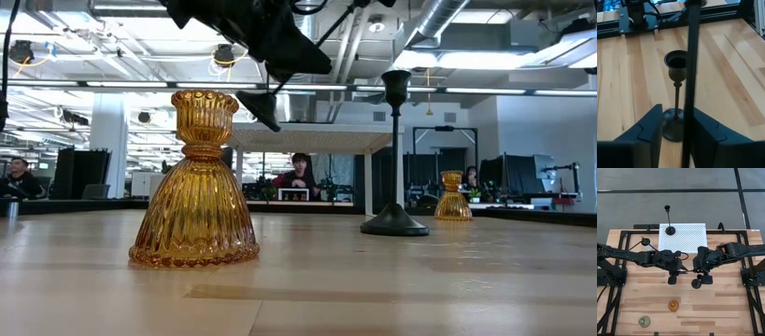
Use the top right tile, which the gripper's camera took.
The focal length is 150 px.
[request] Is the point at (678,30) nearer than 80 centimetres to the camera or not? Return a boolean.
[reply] true
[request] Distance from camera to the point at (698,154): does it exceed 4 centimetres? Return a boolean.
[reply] true
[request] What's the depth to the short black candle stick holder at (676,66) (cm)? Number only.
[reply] 18.3
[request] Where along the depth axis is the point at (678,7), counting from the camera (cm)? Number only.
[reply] 62.5
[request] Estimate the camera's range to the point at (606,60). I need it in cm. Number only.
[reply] 42.3
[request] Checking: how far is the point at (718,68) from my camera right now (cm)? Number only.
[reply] 41.9
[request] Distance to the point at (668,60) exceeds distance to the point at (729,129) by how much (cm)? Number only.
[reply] 10.9
